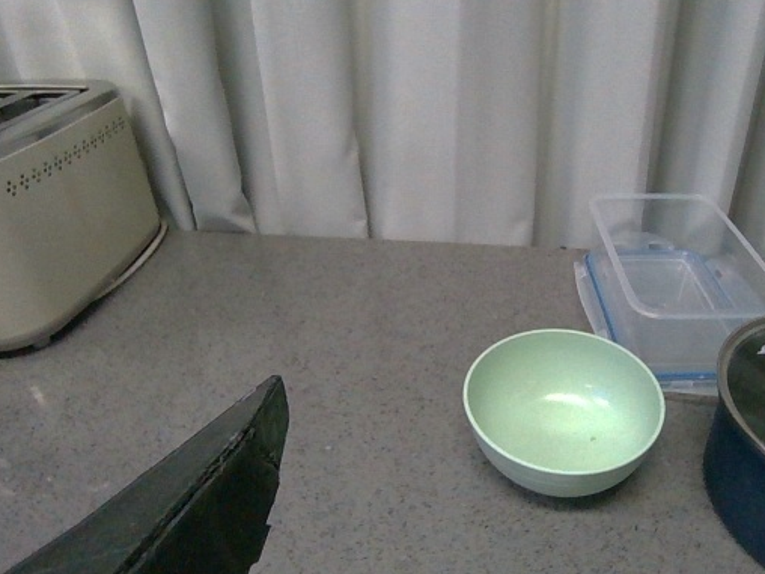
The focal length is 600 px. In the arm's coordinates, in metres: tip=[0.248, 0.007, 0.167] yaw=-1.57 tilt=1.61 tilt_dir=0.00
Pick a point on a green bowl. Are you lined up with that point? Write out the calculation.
Green bowl: at (565, 407)
Spot straight below the gripper: below the image
Offset right in the image ~ 0.054 m
Offset up in the image ~ 0.267 m
Image right, in the arm's axes = (cos(yaw), sin(yaw)) = (cos(-1.57), sin(-1.57)) = (0.001, -1.000)
Image up, in the arm's axes = (-sin(yaw), cos(yaw)) = (1.000, 0.001)
Move = offset right * image right + offset up * image up = 0.054 * (0.001, -1.000) + 0.267 * (1.000, 0.001) = (0.267, -0.054) m
New position = tip + move = (0.248, 0.007) + (0.267, -0.054) = (0.515, -0.047) m
Distance to move = sqrt(0.267**2 + (-0.054)**2) = 0.272 m
Lined up (within 0.02 m)? 0.272 >= 0.02, so no
